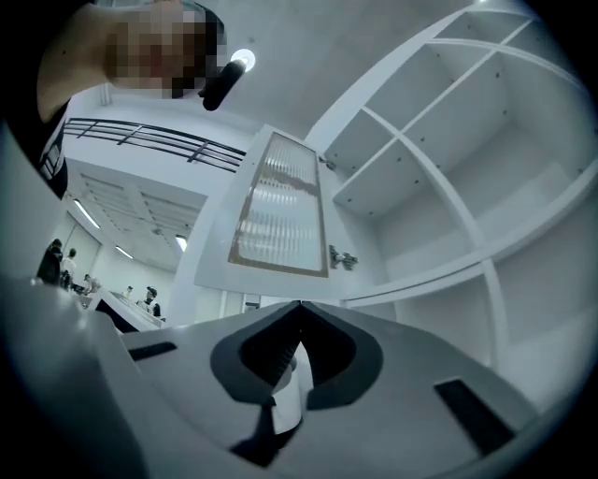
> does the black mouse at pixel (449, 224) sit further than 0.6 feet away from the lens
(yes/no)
I can't find the black mouse in this picture.
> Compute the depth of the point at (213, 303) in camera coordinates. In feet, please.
The depth is 17.0 feet.
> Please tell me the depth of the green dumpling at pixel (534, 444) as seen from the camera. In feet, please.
I can't find the green dumpling in this picture.
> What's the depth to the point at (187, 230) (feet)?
Its depth is about 8.1 feet.
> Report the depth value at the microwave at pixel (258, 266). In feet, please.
I can't spot any microwave.
